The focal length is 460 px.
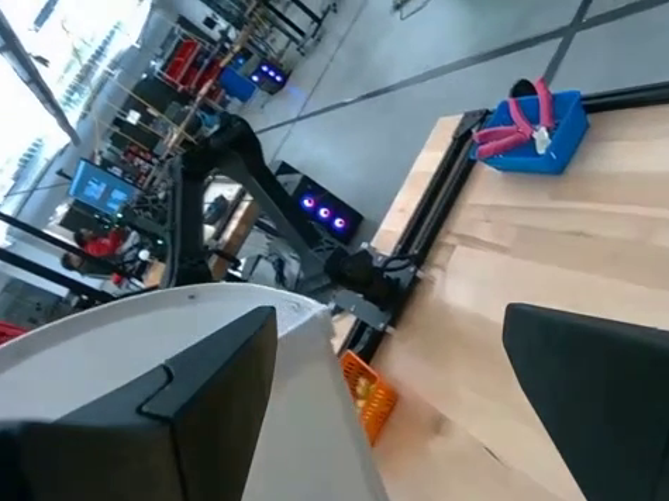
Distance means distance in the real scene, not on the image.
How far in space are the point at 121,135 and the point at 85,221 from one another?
6.155ft

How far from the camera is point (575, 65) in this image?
1.992 metres

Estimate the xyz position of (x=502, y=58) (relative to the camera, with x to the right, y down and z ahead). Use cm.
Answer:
(92.9, -106.4, 248.7)

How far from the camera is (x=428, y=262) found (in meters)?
0.778

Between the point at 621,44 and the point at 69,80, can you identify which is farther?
the point at 69,80

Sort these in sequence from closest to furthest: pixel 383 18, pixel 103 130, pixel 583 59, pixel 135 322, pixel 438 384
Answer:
pixel 135 322, pixel 438 384, pixel 583 59, pixel 383 18, pixel 103 130

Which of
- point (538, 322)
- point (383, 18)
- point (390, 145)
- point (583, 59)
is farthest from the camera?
point (383, 18)

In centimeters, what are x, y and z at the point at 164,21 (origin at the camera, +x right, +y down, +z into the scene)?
(-186.8, -251.5, 507.2)

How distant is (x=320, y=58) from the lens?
565.0cm

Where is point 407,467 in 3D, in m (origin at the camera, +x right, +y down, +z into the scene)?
(0.097, 0.288, 0.603)

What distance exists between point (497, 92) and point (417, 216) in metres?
1.851

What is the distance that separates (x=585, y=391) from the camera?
73 millimetres

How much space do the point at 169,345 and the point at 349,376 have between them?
0.464m

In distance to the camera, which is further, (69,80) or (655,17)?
(69,80)

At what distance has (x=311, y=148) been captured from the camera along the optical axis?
425.3 centimetres

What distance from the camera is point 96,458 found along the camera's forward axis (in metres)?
0.049

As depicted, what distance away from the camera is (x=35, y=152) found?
466.5cm

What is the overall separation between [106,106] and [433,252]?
16.725 feet

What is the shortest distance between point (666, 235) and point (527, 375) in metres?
0.493

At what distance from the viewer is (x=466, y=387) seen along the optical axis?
1.930 ft

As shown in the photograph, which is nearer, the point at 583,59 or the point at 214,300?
the point at 214,300

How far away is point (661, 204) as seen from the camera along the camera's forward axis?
493 mm

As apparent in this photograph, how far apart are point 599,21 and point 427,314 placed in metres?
2.011
